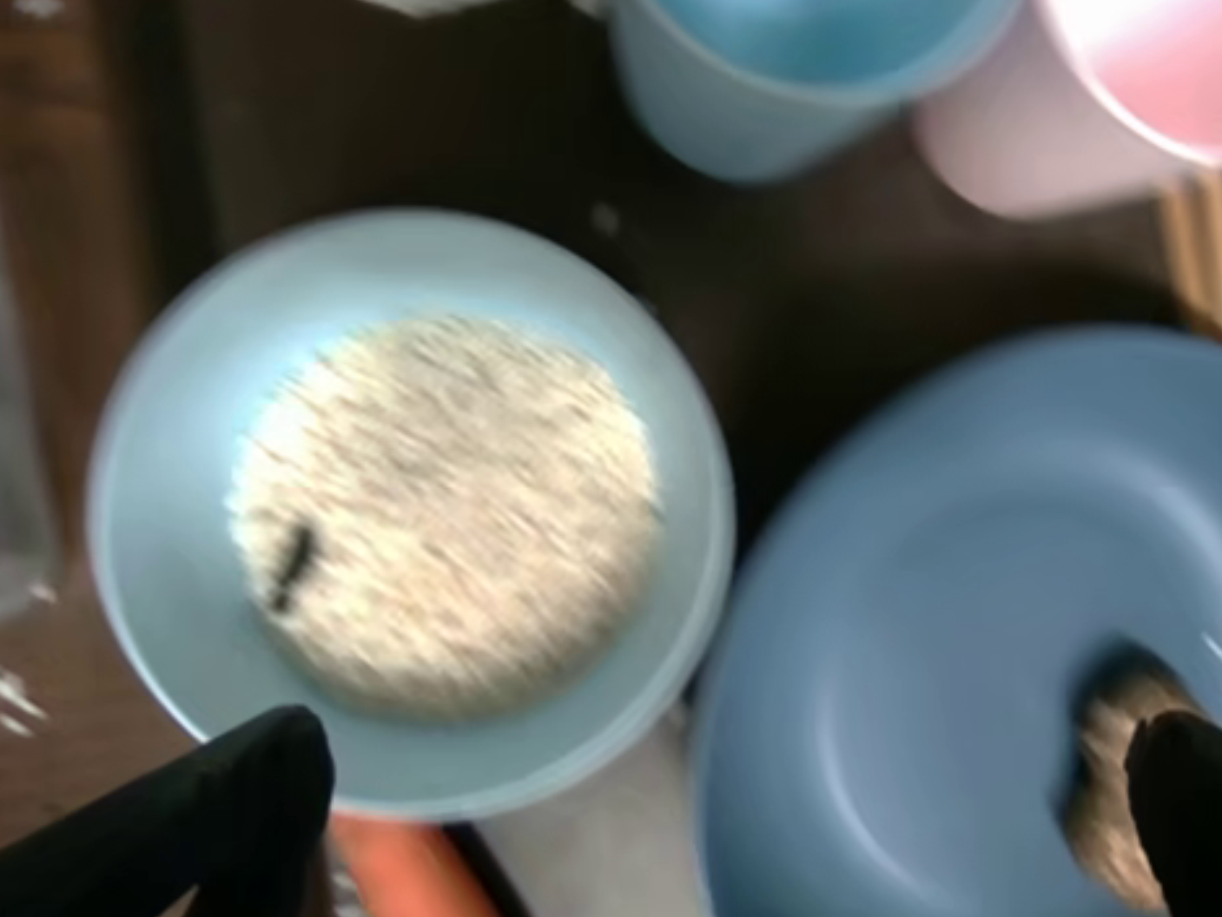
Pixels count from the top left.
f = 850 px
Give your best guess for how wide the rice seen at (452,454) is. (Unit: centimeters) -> 9.2 centimeters
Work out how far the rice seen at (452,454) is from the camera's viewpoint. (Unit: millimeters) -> 196 millimeters
